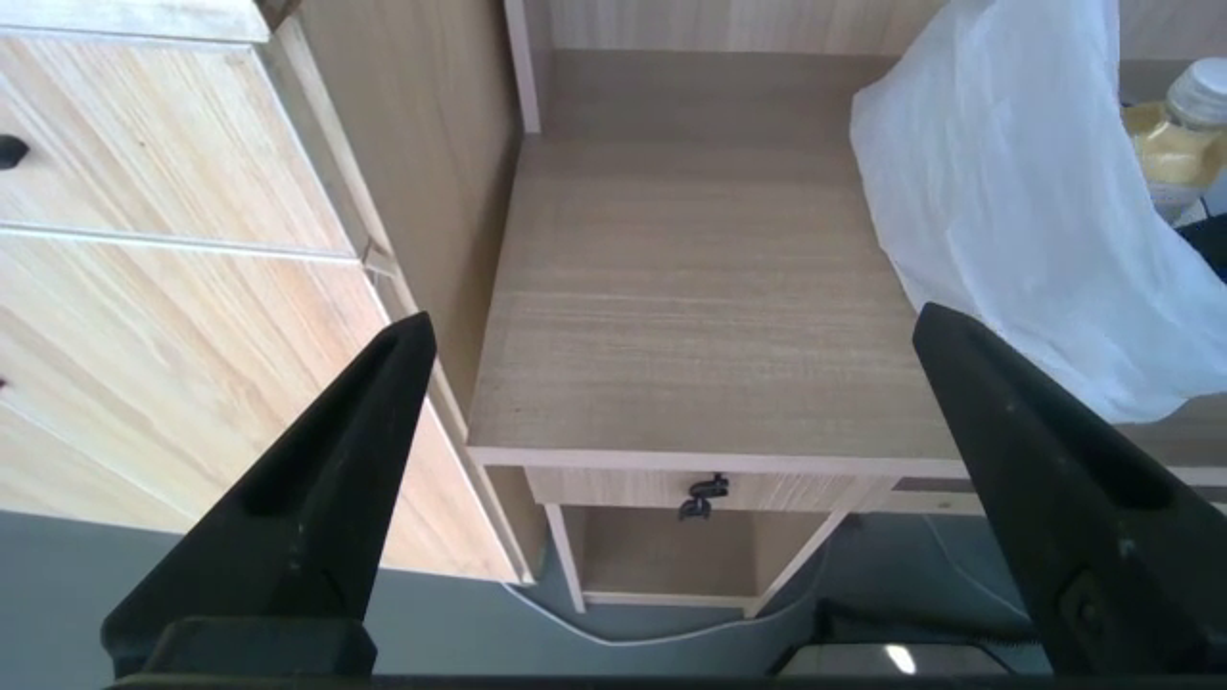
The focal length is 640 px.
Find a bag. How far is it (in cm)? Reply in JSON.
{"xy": [997, 194], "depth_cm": 40.1}
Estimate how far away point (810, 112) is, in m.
0.62
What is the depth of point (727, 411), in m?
0.43
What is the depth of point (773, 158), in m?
0.58
